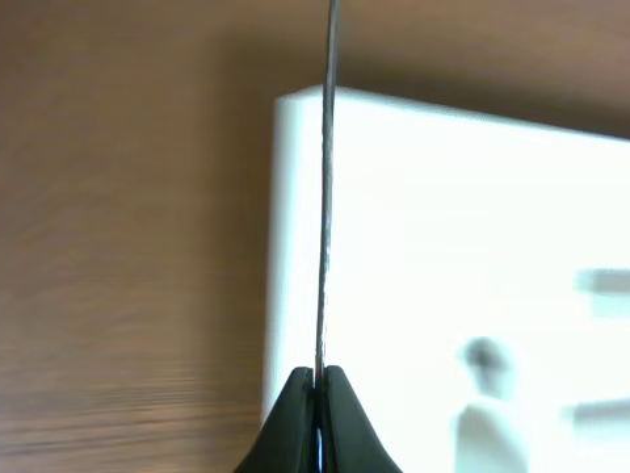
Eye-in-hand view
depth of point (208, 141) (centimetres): 22.6
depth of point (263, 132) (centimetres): 23.3
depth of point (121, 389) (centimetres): 22.6
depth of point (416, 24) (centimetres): 25.1
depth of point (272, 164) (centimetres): 23.6
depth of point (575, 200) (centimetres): 29.1
